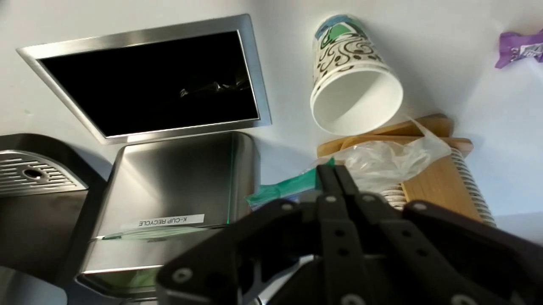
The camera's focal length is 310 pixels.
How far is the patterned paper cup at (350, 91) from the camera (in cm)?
34.9
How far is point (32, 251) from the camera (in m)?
0.502
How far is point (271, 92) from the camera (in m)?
0.450
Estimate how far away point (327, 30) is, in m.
0.343
